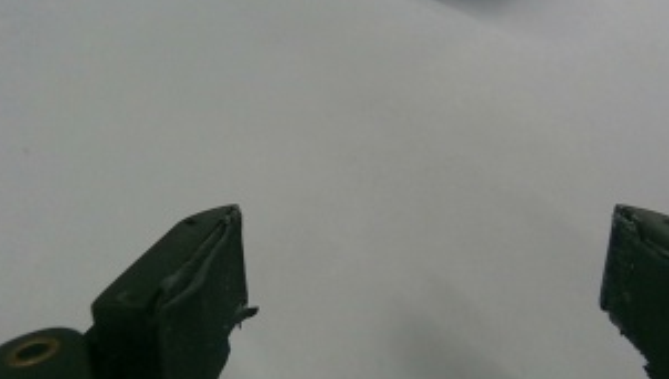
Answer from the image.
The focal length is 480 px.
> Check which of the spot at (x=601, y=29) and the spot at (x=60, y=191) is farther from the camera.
The spot at (x=601, y=29) is farther.
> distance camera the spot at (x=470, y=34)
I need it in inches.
Approximately 9.0 inches.
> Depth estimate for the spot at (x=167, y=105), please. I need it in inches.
8.5 inches or so.
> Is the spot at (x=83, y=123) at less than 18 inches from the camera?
yes
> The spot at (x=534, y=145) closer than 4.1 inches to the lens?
no
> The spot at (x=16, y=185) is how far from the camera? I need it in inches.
Estimated at 7.7 inches.
